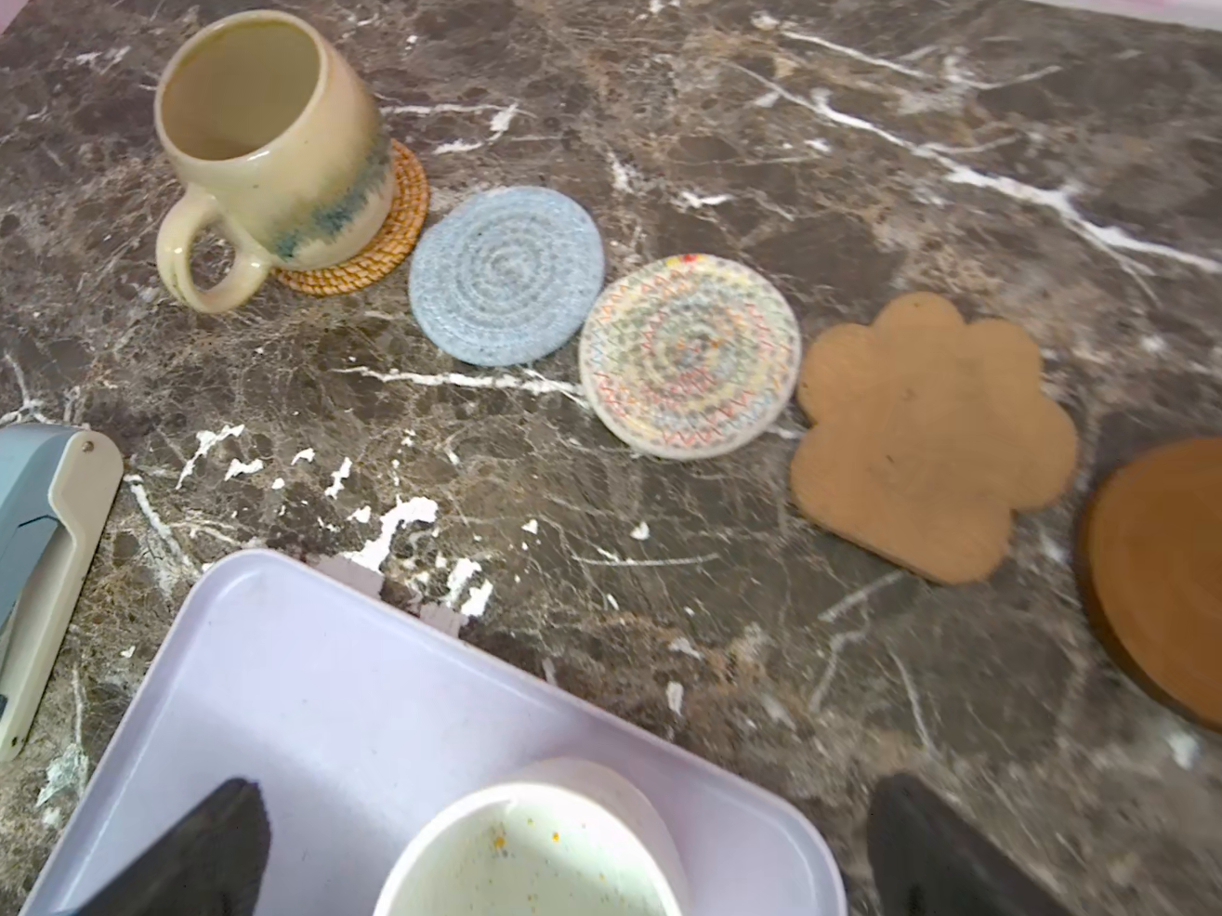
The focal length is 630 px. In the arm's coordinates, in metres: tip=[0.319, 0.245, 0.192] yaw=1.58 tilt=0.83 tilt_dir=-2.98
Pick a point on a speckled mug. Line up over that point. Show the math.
Speckled mug: pixel (525, 901)
Where the gripper would land: (626, 739)
Gap right in the picture ≈ -0.043 m
Gap up in the picture ≈ -0.057 m
Picture right, in the arm's axes = (cos(yaw), sin(yaw)) = (cos(1.58), sin(1.58)) = (-0.009, 1.000)
Picture up, in the arm's axes = (-sin(yaw), cos(yaw)) = (-1.000, -0.009)
Move = gap right * picture right + gap up * picture up = -0.043 * (-0.009, 1.000) + (-0.057) * (-1.000, -0.009) = (0.057, -0.042) m
Target = tip + move = (0.319, 0.245) + (0.057, -0.042) = (0.376, 0.203) m
Distance to move = sqrt(0.057^2 + (-0.042)^2) = 0.071 m
Lined up before moving (within 0.02 m)? 0.071 >= 0.02, so no
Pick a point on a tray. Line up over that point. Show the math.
Tray: pixel (294, 670)
Where the gripper would land: (626, 739)
Gap right in the picture ≈ -0.154 m
Gap up in the picture ≈ 0.026 m
Picture right, in the arm's axes = (cos(yaw), sin(yaw)) = (cos(1.58), sin(1.58)) = (-0.009, 1.000)
Picture up, in the arm's axes = (-sin(yaw), cos(yaw)) = (-1.000, -0.009)
Move = gap right * picture right + gap up * picture up = -0.154 * (-0.009, 1.000) + 0.026 * (-1.000, -0.009) = (-0.025, -0.154) m
Target = tip + move = (0.319, 0.245) + (-0.025, -0.154) = (0.294, 0.091) m
Distance to move = sqrt((-0.025)^2 + (-0.154)^2) = 0.156 m
Lined up before moving (within 0.02 m)? 0.156 >= 0.02, so no
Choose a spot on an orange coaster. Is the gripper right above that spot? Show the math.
Orange coaster: pixel (397, 224)
Where the gripper would land: (626, 739)
Gap right in the picture ≈ -0.122 m
Gap up in the picture ≈ 0.256 m
Picture right, in the arm's axes = (cos(yaw), sin(yaw)) = (cos(1.58), sin(1.58)) = (-0.009, 1.000)
Picture up, in the arm's axes = (-sin(yaw), cos(yaw)) = (-1.000, -0.009)
Move = gap right * picture right + gap up * picture up = -0.122 * (-0.009, 1.000) + 0.256 * (-1.000, -0.009) = (-0.255, -0.124) m
Target = tip + move = (0.319, 0.245) + (-0.255, -0.124) = (0.064, 0.121) m
Distance to move = sqrt((-0.255)^2 + (-0.124)^2) = 0.284 m
Lined up (within 0.02 m)? 0.284 >= 0.02, so no
